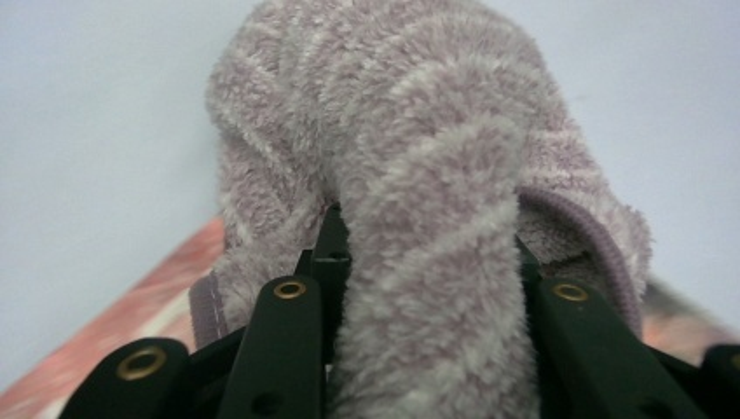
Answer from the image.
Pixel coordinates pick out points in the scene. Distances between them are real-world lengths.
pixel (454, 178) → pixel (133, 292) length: 10.4 centimeters
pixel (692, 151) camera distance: 14.1 centimeters
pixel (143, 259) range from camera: 12.9 centimeters
